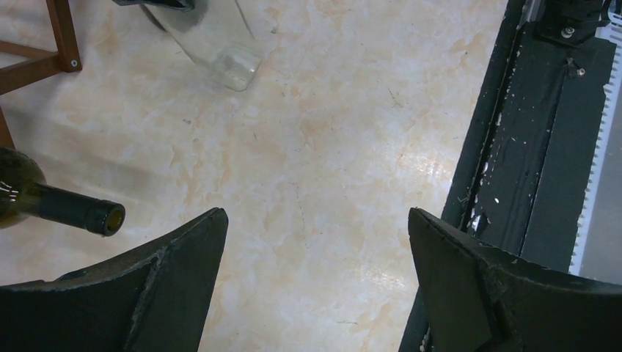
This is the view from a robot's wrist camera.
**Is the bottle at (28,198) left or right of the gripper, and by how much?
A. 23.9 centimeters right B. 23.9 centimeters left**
B. 23.9 centimeters left

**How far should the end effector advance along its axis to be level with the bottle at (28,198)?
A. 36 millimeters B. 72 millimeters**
B. 72 millimeters

